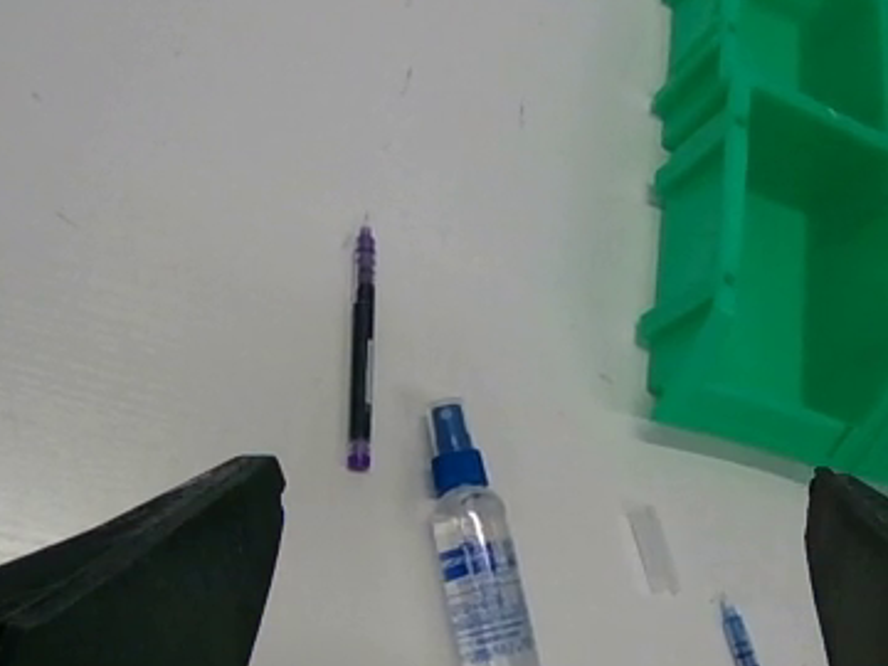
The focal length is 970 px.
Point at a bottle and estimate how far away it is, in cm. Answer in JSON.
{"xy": [487, 608], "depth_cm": 39.9}
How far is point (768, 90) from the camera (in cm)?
49.5
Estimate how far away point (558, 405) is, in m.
0.474
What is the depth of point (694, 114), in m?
0.521
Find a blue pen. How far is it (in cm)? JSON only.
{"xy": [733, 625], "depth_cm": 47.6}
